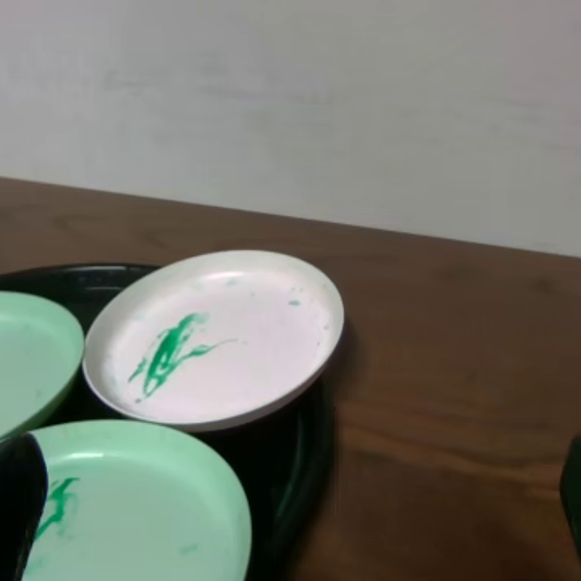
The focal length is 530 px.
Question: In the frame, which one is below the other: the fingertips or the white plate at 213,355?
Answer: the fingertips

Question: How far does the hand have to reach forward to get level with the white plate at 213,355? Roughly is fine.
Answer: around 25 cm

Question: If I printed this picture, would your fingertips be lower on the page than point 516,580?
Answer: no

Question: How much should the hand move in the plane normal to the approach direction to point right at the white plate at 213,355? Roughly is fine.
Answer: 6 cm left / 13 cm down

